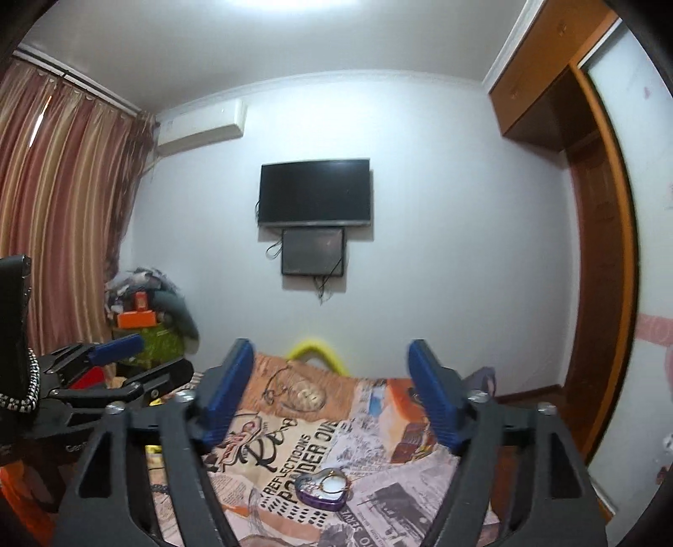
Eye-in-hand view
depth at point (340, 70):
156 cm
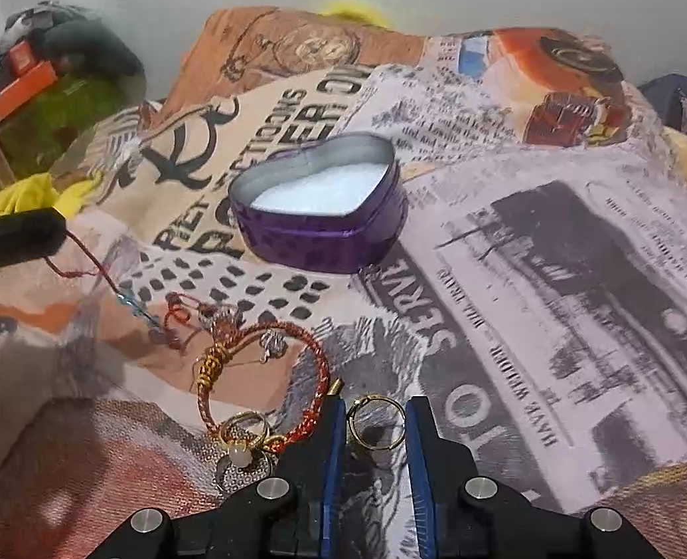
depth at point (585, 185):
22 cm
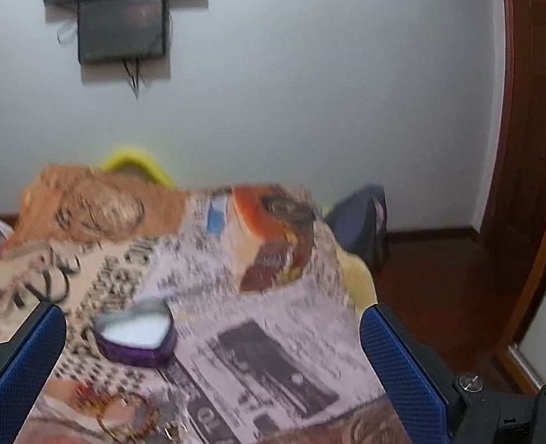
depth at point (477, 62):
165 cm
